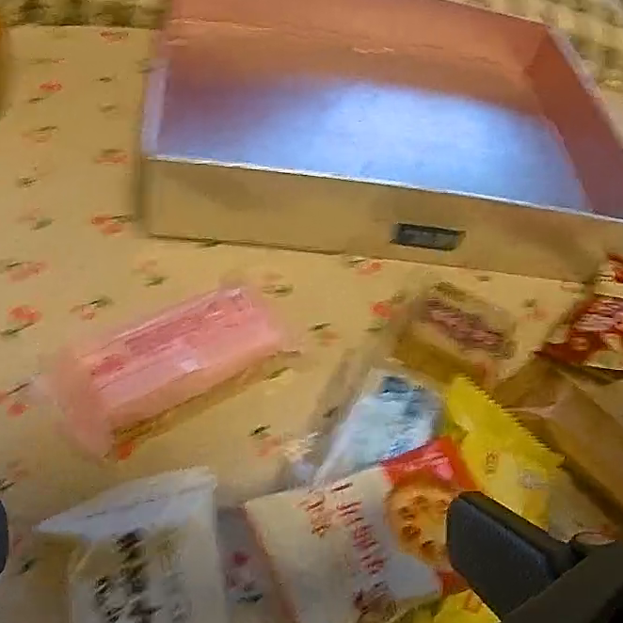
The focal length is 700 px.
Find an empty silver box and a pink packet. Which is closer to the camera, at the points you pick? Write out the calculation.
Empty silver box: at (382, 233), depth ≈ 30.3 cm
Pink packet: at (166, 356), depth ≈ 24.6 cm
Compare the depths: 24.6 < 30.3
Closer to the camera: pink packet
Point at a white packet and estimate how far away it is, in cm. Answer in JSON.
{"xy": [143, 583], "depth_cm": 20.7}
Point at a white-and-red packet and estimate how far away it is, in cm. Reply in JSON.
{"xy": [354, 549], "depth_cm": 18.5}
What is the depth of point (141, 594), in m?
0.206
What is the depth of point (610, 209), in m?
0.339
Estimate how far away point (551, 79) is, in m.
0.402
